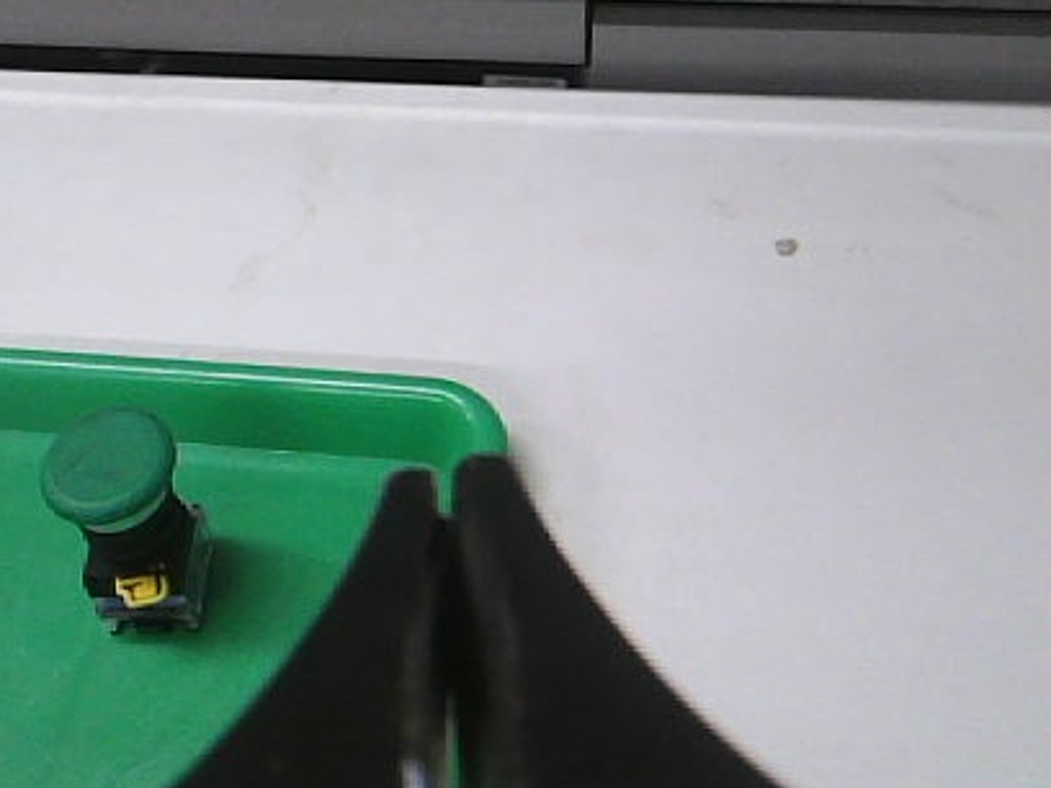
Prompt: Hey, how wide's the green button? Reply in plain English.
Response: 1.5 inches or so.

